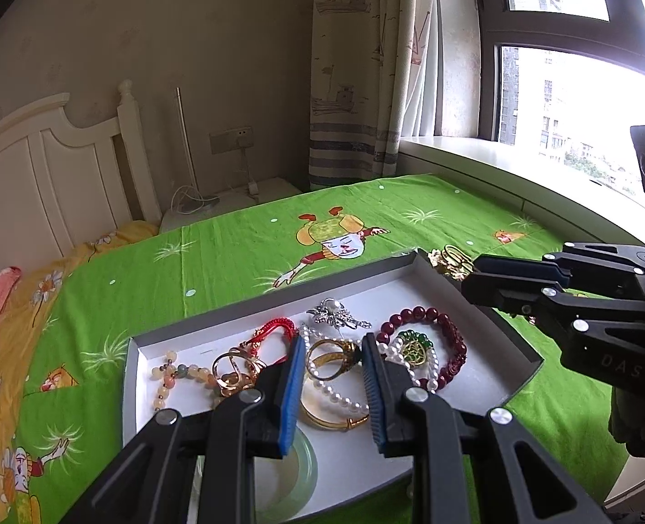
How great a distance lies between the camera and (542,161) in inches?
22.26

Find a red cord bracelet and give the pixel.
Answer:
(276, 332)

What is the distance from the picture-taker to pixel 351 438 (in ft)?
0.507

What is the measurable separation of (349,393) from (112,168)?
1124 mm

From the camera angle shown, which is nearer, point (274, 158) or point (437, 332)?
point (437, 332)

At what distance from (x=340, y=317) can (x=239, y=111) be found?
1030mm

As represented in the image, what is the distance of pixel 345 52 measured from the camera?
2.308ft

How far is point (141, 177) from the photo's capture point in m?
0.868

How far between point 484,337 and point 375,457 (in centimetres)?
13.5

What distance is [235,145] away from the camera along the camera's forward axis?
1.019 metres

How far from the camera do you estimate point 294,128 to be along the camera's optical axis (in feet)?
3.557

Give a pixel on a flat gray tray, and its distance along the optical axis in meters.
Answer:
[523,353], 0.167 meters

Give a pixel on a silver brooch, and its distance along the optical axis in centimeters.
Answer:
[336, 316], 22.4 centimeters

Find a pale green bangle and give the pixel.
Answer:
[301, 471]

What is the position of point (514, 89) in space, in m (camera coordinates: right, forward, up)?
(0.650, 0.662, 0.610)

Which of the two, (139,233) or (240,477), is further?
(139,233)

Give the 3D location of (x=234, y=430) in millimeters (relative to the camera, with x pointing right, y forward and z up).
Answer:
(-24, 62, -44)

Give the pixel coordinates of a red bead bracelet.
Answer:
[430,339]

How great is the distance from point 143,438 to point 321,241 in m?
0.325

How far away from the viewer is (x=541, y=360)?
14.8cm

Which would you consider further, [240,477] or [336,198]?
[336,198]

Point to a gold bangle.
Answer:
(330, 419)

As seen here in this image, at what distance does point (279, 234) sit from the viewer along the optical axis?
15.50 inches
